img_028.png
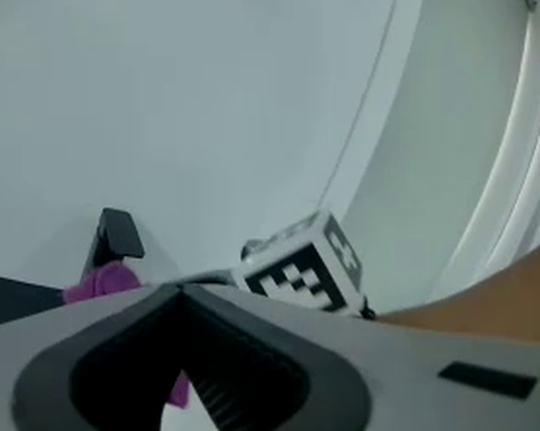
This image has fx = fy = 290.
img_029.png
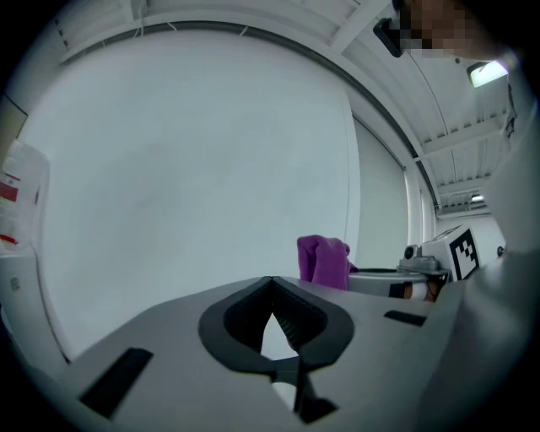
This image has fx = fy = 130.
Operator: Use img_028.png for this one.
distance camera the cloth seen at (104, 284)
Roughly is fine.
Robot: The depth is 24 cm.
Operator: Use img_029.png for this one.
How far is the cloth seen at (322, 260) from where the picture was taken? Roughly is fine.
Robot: That's 12 cm.
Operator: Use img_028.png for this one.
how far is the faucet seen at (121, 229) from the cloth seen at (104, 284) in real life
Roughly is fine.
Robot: It comes to 11 cm.
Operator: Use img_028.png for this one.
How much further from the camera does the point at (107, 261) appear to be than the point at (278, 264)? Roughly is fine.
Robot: Roughly 13 cm.
